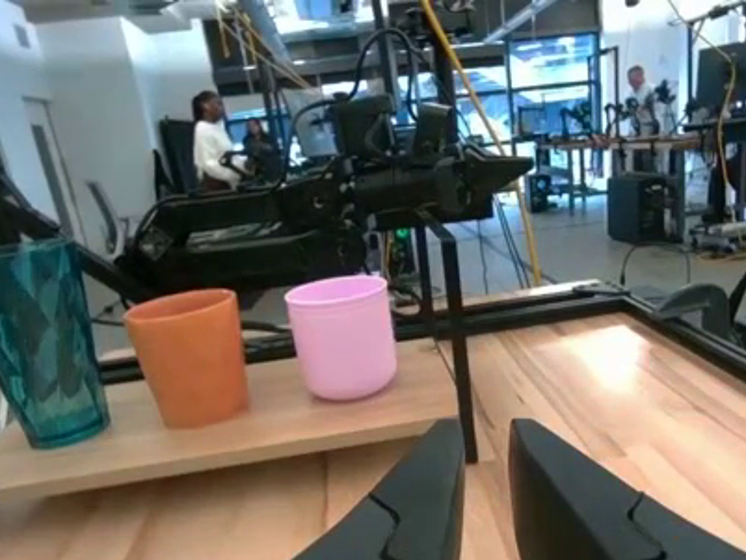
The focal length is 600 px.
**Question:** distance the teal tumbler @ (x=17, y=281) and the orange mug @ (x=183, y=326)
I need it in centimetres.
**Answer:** 12.4 cm

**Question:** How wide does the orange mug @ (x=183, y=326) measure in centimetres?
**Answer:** 7.9 cm

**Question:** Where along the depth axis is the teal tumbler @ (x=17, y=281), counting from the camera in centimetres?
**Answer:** 44.4 cm

